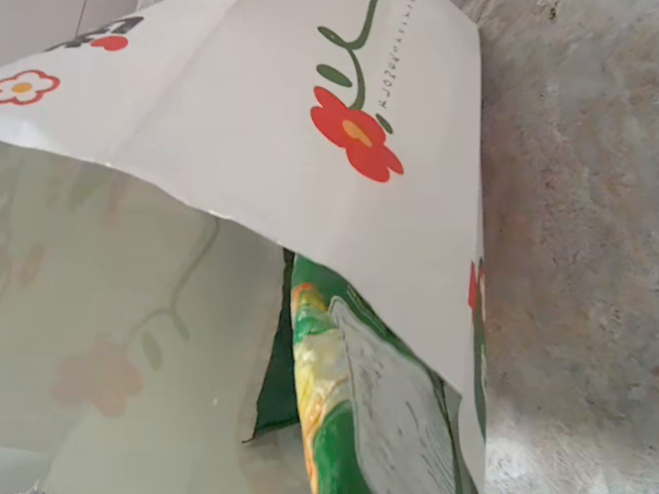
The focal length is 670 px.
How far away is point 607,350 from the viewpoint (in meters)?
0.303

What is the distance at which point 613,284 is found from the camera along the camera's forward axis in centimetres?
30.4

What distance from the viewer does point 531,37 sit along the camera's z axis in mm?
360

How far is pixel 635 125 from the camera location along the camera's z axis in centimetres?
30.8

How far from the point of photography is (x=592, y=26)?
0.332 m

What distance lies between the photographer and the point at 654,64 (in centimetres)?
30.5

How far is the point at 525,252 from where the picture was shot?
342 millimetres

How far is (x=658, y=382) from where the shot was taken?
0.284 meters

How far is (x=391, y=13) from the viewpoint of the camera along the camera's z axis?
28.6 centimetres
